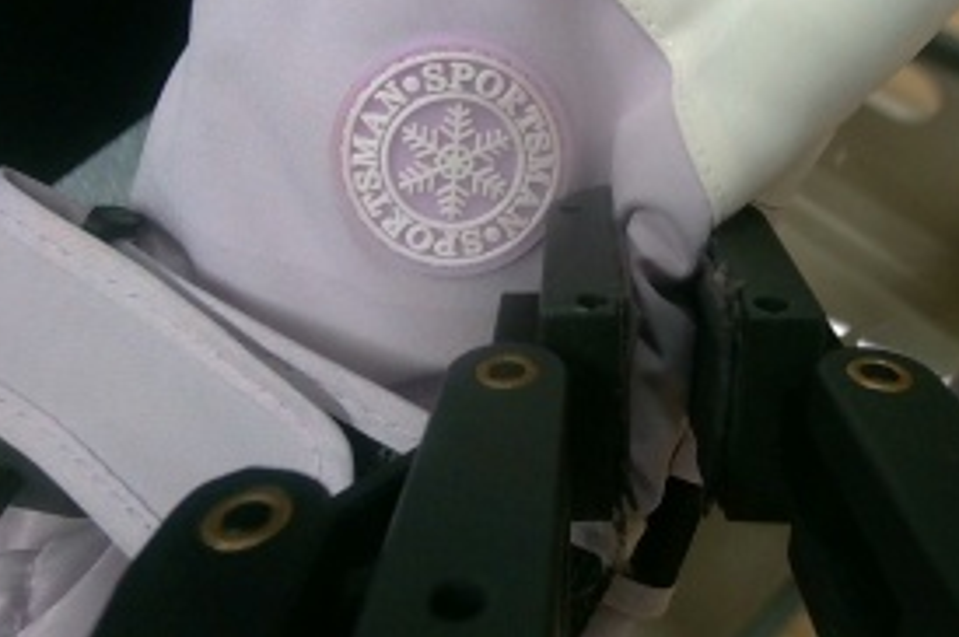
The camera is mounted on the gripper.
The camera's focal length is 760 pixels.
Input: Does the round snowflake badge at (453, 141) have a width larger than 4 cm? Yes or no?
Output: no
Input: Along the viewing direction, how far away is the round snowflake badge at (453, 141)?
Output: Along the camera's viewing axis, the round snowflake badge at (453, 141) is 9.2 cm out.
